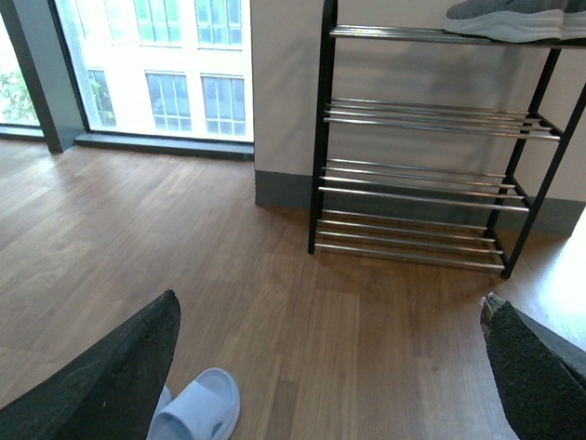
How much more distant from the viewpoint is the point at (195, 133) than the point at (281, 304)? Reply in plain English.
The point at (195, 133) is 0.76 m farther back.
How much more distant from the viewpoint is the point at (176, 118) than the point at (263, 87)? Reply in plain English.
The point at (176, 118) is 0.56 m farther back.
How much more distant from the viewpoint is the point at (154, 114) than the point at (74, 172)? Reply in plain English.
The point at (154, 114) is 0.22 m farther back.
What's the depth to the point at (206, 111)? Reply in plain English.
Somewhere near 1.51 m.
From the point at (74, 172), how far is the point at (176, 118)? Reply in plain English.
Roughly 0.44 m.
